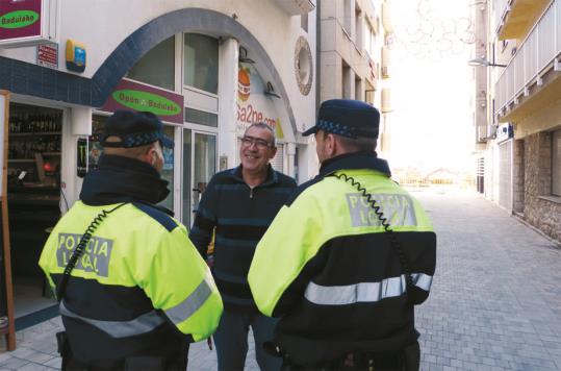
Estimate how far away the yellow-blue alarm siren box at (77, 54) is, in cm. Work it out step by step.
Opposite edges: (73, 40), (72, 71)
Physical span ≈ 35.3 cm
Span in pixels = √((73 - 72)² + (71 - 40)²) = 31 px
Focal length ≈ 440 px
Depth = focal length × physical span / span in pixels = 440 × 35.3 / 31 = 501.0 cm
